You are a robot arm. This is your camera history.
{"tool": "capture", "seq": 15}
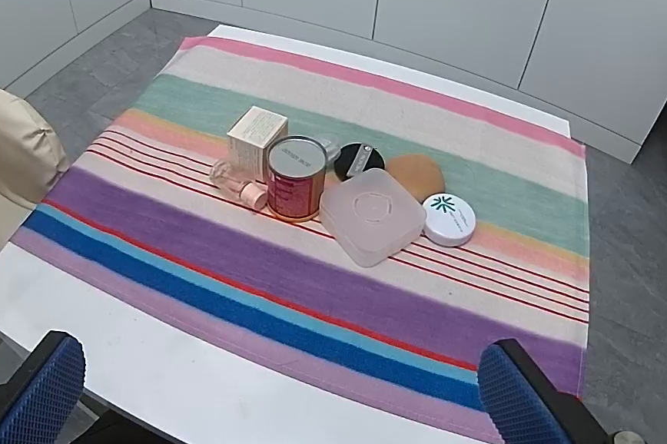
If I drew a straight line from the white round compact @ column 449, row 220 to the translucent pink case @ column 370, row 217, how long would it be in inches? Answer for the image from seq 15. Approximately 3.2 inches
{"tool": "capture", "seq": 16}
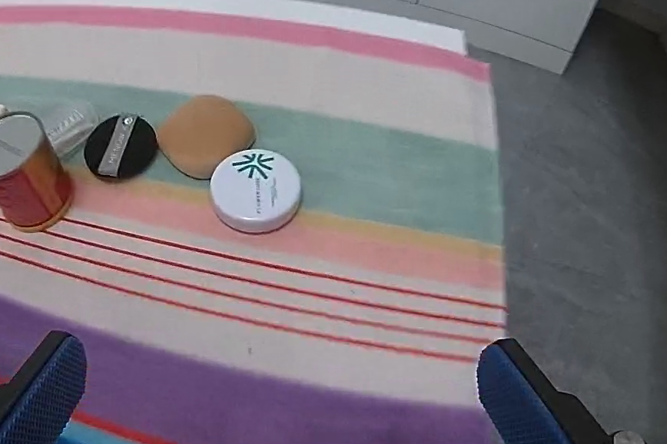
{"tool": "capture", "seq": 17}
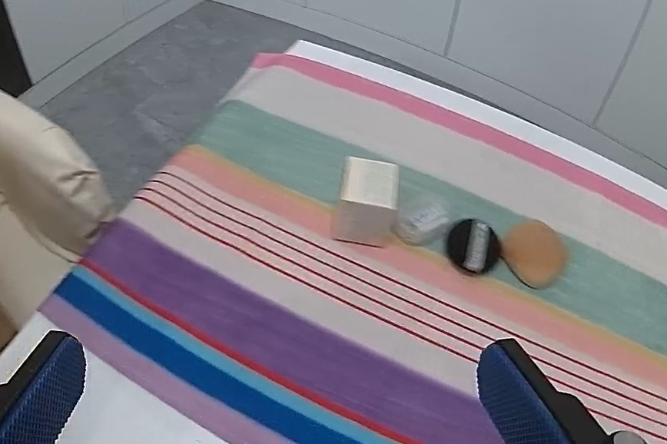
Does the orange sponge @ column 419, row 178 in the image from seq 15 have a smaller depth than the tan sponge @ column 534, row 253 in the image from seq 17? No
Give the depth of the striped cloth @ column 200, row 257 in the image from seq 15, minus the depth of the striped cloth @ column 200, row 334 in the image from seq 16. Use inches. 6.6 inches
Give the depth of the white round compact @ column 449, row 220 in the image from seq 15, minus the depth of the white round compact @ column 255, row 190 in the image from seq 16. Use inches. 5.6 inches
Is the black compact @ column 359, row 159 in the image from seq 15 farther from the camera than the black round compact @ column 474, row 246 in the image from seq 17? Yes
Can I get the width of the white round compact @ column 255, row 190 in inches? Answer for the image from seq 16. Approximately 2.2 inches
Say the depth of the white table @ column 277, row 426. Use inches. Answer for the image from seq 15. Approximately 12.8 inches
